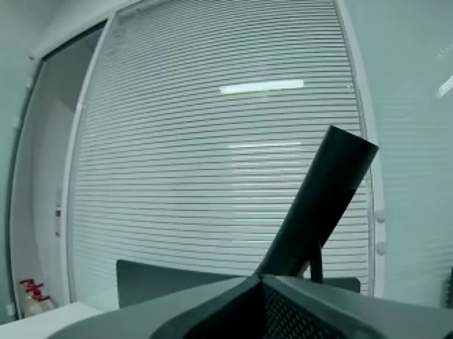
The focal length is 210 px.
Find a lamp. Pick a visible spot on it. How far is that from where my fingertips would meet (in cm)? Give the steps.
Where the fingertips would meet: pixel (270, 271), depth ≈ 11.0 cm
Lamp: pixel (324, 198), depth ≈ 16.0 cm
Forward = object depth − fingertip depth = 16.0 − 11.0 = 5.0 cm
Right of the fingertips ≈ 4.6 cm
Down from the fingertips ≈ -3.7 cm
Straight-line distance = √(forward² + right² + down²) = √(5.0² + 4.6² + (-3.7)²) = 7.7 cm
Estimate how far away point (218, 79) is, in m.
0.714
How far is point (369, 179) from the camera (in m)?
0.579
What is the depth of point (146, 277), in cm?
59.8
